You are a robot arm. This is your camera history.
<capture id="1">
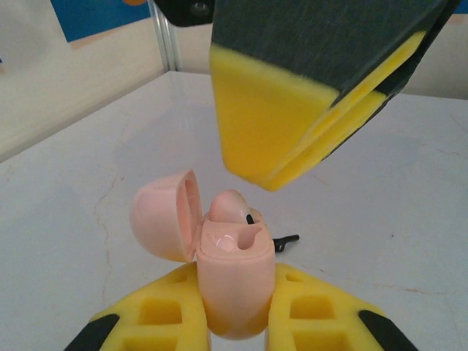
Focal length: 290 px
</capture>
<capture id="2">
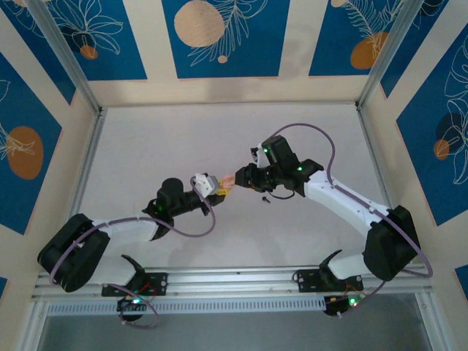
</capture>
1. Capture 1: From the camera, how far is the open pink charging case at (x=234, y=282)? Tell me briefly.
About 6.5 cm.
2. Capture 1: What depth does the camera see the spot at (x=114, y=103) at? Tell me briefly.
Depth: 61.9 cm.
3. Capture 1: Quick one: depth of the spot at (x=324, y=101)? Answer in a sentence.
The depth is 6.6 cm.
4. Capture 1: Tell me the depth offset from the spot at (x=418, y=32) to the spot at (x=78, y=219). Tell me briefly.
Looks like 27.3 cm.
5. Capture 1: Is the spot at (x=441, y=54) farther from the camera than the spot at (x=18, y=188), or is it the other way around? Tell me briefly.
the spot at (x=441, y=54)
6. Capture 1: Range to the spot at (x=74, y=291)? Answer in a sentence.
It's roughly 26.5 cm from the lens.
